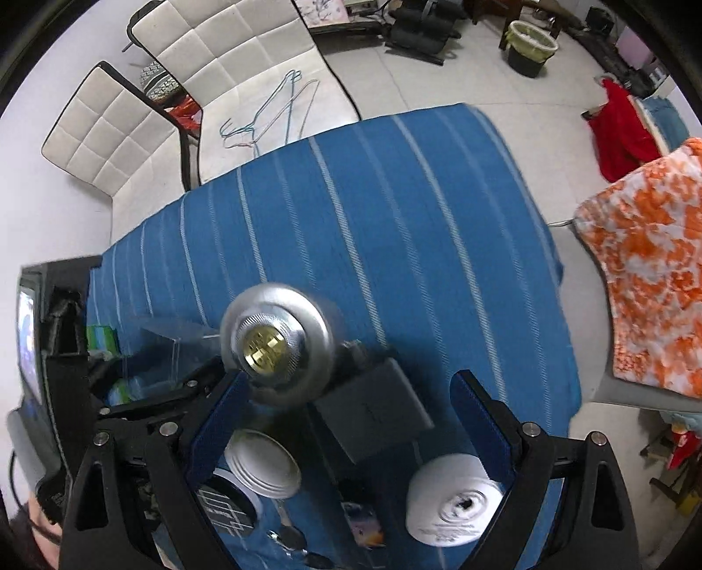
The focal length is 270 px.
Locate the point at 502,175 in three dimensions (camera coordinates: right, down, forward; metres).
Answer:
(0.115, -0.091, 0.164)

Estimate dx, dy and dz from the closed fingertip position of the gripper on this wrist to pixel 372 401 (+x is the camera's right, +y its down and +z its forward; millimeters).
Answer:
(13, 23, 18)

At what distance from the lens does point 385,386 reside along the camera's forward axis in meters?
0.146

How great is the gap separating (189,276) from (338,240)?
0.429 ft

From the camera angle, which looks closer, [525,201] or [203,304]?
[525,201]

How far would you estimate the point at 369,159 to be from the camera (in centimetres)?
18.1

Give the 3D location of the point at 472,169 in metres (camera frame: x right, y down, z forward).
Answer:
(0.091, -0.094, 0.168)

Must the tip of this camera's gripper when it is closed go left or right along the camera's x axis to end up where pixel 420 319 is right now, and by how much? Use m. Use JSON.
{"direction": "right", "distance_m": 0.047}

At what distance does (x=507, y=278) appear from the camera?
0.163 m

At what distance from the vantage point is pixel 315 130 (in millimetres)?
504

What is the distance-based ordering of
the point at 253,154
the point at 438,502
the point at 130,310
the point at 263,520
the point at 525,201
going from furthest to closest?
1. the point at 253,154
2. the point at 130,310
3. the point at 263,520
4. the point at 525,201
5. the point at 438,502

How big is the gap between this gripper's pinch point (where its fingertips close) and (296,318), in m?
0.037

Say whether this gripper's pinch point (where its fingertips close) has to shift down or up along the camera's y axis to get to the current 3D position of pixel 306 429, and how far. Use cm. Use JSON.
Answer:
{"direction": "down", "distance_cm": 6.1}

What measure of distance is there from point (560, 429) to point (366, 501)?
0.167 m

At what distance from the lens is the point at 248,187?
197 millimetres

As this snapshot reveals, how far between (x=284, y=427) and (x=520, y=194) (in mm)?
249

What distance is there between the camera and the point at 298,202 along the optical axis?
193 millimetres

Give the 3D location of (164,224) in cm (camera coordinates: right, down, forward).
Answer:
(-17.7, -7.1, 21.1)

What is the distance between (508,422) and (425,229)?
0.135 m

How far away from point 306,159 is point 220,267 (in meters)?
0.109

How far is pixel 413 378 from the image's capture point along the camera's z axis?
173 millimetres

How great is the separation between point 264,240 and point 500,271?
17.1 centimetres

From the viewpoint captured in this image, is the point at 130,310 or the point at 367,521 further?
the point at 130,310

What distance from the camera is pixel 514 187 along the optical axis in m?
0.162

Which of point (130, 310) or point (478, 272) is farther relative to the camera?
point (130, 310)

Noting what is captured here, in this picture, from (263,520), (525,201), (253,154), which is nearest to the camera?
(525,201)

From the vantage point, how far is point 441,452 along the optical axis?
0.167 metres
